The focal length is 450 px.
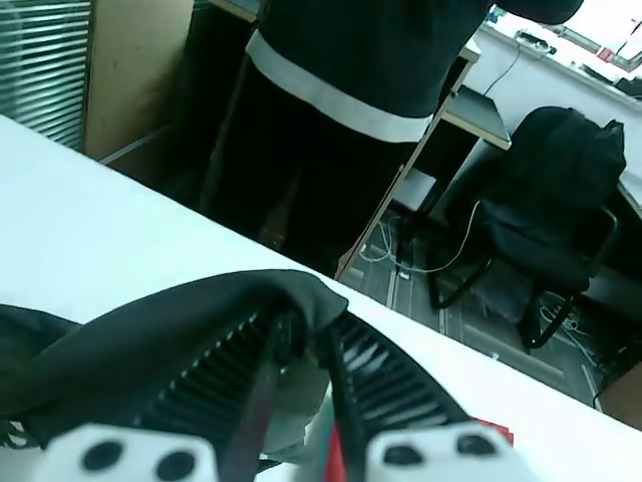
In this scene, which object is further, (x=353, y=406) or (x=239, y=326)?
(x=239, y=326)

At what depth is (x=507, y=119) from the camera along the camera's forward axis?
1.809 m

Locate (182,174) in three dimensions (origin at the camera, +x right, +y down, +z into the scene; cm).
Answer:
(-64.5, -28.9, 194.9)

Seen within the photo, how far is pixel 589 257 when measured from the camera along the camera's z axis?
177.4 cm

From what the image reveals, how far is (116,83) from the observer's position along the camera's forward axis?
1396 millimetres

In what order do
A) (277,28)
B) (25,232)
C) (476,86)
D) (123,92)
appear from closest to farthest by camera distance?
1. (25,232)
2. (277,28)
3. (123,92)
4. (476,86)

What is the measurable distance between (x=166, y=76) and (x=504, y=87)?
49.62 inches

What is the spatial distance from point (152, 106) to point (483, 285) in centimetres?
154.3

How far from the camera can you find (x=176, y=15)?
4.795ft

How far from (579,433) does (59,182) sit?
26.74 inches

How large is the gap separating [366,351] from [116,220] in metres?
0.478

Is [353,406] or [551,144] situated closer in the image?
[353,406]

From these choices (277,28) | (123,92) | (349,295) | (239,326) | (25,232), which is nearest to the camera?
(239,326)

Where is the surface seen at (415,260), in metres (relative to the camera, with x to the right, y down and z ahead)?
(0.374, 0.086, 2.020)

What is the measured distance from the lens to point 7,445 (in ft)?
0.983

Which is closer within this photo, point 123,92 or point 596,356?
point 123,92

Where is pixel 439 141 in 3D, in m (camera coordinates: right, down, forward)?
(0.412, -0.384, 1.733)

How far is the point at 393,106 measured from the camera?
80.0 centimetres

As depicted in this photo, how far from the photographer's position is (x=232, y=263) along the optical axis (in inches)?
20.89

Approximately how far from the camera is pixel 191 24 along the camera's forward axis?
1.570 metres

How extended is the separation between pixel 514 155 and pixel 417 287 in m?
0.639

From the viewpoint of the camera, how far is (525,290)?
2071 millimetres

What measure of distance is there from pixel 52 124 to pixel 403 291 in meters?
1.314
